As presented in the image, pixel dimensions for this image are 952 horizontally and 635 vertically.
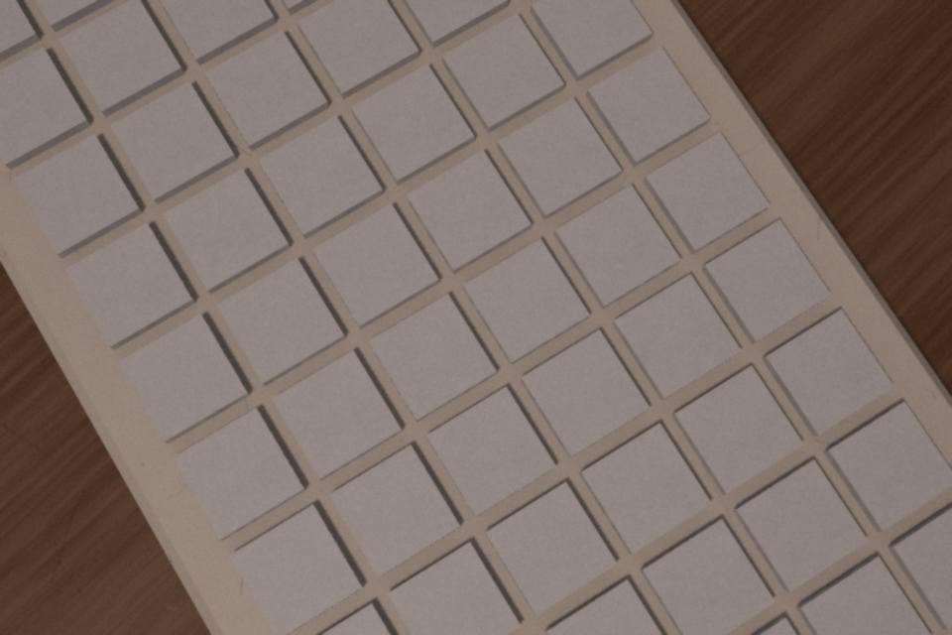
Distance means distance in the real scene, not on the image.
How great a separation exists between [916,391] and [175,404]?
0.128 meters

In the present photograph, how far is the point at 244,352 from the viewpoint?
227mm

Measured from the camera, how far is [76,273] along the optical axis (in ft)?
0.742

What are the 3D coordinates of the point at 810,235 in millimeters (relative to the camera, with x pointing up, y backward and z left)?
(15, -235, -60)

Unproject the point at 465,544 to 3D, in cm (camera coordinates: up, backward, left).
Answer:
(-3.8, -22.2, 0.2)

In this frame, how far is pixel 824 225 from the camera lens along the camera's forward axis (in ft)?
0.771

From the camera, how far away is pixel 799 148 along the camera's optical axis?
25.3 cm

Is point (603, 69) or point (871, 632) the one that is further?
point (603, 69)

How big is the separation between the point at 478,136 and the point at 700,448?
6.8 cm

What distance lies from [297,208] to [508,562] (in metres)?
0.071

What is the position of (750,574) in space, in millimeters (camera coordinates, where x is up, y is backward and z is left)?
(-43, -219, -46)

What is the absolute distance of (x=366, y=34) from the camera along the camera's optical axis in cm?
23.7

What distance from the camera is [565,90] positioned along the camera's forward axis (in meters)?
0.239

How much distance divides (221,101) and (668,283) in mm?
86

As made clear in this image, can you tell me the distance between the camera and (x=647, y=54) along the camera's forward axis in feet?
0.790

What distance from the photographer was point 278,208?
0.233 meters

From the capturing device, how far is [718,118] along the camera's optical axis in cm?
23.9

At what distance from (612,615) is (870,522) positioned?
1.87 inches

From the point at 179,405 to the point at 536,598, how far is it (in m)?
0.068
